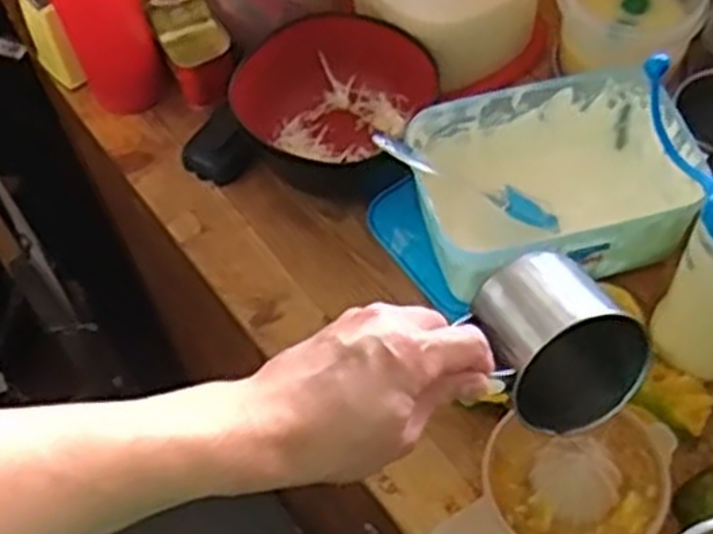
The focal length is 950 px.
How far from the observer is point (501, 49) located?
2.695 feet

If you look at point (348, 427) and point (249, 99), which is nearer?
point (348, 427)

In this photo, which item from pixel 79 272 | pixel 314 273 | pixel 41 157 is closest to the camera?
pixel 314 273

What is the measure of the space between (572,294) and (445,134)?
0.753 ft

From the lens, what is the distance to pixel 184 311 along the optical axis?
109.5cm

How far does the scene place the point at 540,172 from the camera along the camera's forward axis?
76.7cm

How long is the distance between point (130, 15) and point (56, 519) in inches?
18.70

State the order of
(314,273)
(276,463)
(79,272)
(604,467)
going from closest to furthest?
(276,463), (604,467), (314,273), (79,272)

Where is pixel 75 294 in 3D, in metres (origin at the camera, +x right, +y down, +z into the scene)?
(-0.373, 0.036, 1.278)

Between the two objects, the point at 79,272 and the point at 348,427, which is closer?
the point at 348,427

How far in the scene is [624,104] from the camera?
0.750 meters

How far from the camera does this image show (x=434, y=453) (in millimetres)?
668

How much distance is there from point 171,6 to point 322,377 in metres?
0.454

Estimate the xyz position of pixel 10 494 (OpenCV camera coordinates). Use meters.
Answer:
(-0.139, 0.091, 0.389)

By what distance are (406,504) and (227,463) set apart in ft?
0.787

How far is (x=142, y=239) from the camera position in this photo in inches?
41.31

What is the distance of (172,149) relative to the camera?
0.822 meters

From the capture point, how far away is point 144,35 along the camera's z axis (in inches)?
31.22

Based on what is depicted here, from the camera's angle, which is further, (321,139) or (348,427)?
(321,139)

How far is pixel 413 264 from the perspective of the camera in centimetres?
74.8

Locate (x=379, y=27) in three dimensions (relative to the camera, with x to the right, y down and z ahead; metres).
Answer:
(0.020, -0.205, 0.817)

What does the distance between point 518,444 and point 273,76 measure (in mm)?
370

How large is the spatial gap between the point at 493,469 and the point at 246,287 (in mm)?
258
